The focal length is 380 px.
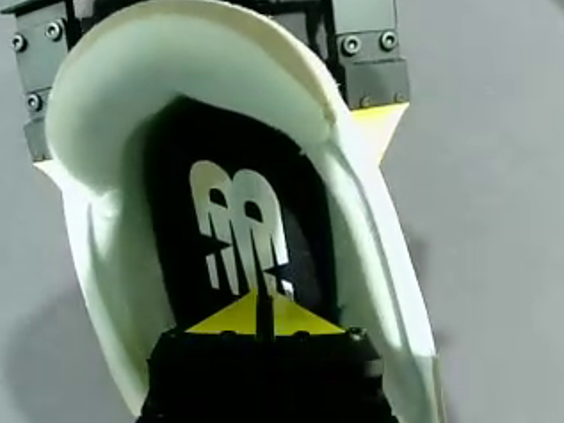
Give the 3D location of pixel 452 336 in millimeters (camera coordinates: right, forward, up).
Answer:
(93, 186, -72)

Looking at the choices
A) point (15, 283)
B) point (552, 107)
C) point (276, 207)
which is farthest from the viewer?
point (552, 107)

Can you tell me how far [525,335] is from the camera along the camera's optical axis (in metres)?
0.193

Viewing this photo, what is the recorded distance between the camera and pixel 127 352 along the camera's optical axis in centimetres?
8.5

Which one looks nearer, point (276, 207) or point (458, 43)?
point (276, 207)

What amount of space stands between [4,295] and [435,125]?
0.790 feet

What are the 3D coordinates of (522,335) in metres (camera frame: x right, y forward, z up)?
(0.148, 0.193, -0.083)

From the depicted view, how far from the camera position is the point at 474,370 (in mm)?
190

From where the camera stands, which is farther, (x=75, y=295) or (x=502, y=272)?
(x=502, y=272)

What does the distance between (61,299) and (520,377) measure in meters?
0.275

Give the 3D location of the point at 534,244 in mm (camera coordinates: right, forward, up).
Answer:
(149, 187, -25)

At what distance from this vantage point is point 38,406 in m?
0.165

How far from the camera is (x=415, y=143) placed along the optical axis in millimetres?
173

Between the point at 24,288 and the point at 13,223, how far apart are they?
0.034 meters

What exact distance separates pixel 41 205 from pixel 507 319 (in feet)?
0.852

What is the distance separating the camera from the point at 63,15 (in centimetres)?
9.1

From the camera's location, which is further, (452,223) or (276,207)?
(452,223)

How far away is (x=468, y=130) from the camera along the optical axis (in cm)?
17.5

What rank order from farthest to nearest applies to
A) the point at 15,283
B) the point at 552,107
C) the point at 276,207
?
the point at 552,107 > the point at 15,283 > the point at 276,207

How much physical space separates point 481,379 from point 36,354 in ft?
0.831

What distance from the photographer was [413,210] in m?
0.176

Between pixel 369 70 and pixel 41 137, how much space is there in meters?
0.104

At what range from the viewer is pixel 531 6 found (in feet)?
0.572
